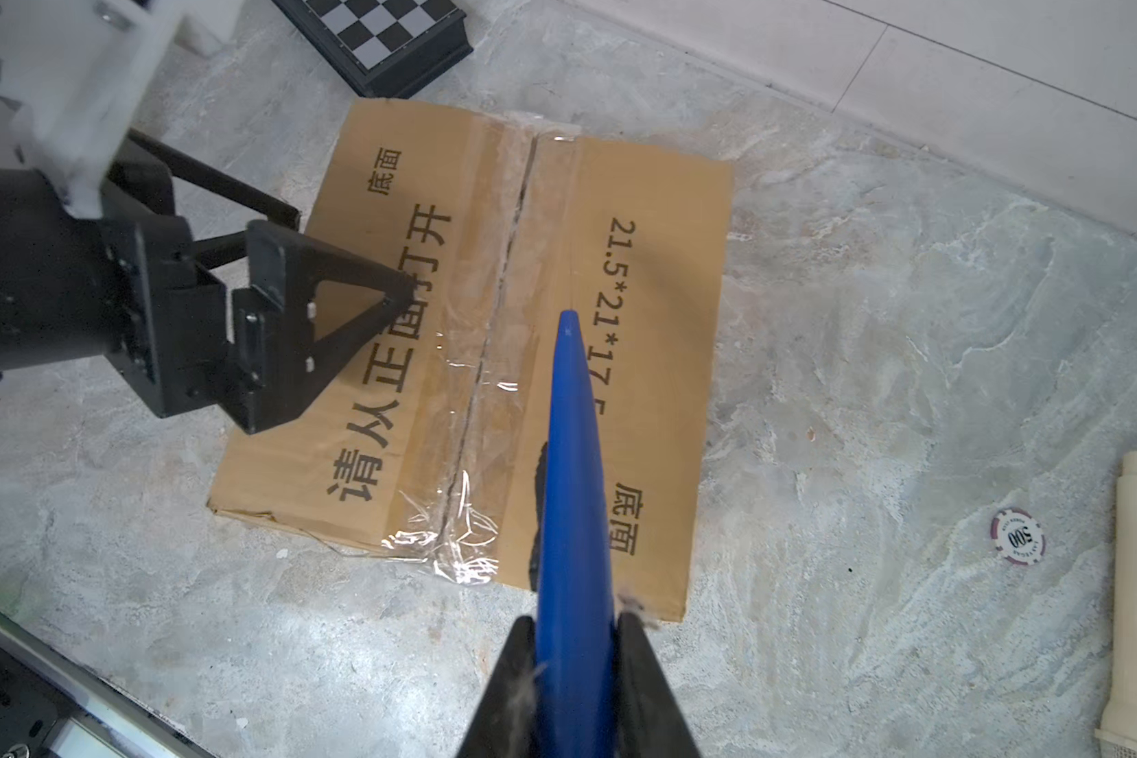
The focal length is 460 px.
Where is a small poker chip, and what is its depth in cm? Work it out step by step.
Position in the image: (1013, 530)
Endpoints: (991, 536), (1044, 536)
Apparent span = 1044 − 991 = 53 px
Actual span ≈ 4.3 cm
Depth = focal length × actual span ÷ apparent span = 460 × 4.3 ÷ 53 = 37.3 cm
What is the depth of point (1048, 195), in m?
0.467
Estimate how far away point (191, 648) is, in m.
0.353
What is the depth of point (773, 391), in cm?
40.3
